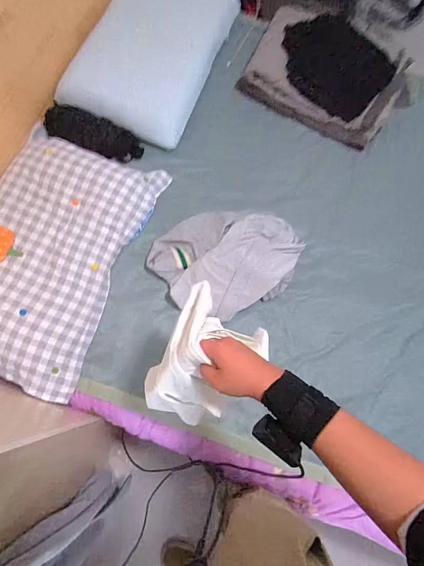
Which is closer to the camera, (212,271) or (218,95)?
(212,271)

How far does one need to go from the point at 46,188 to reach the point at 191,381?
752 mm

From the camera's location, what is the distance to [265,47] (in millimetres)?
1219

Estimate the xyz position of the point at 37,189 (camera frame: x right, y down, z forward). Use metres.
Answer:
(-0.503, -0.267, 0.964)

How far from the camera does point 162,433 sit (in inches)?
34.51

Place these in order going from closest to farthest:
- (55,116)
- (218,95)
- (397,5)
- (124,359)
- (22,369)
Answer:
(22,369) < (124,359) < (55,116) < (218,95) < (397,5)

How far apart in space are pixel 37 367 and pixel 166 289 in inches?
15.12

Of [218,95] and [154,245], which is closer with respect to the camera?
[154,245]

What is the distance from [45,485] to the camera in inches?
27.48

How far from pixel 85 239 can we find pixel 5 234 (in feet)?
0.703

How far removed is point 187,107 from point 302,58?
44.1 centimetres

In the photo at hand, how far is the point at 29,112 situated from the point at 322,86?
0.980 meters

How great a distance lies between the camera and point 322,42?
112.4 cm

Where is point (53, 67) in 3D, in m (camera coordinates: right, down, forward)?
(-0.509, -0.689, 1.074)

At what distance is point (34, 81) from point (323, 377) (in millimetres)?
1249

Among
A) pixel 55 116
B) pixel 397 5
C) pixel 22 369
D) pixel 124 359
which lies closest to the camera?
pixel 22 369

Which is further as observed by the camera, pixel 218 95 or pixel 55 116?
pixel 218 95

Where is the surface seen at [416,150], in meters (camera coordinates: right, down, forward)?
(0.723, -0.466, 1.186)

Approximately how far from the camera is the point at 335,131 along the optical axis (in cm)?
120.6

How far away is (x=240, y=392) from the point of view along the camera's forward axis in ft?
1.519

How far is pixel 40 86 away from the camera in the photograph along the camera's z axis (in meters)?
1.053

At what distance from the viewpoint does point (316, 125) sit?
1231 millimetres

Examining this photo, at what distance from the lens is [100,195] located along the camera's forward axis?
38.20 inches
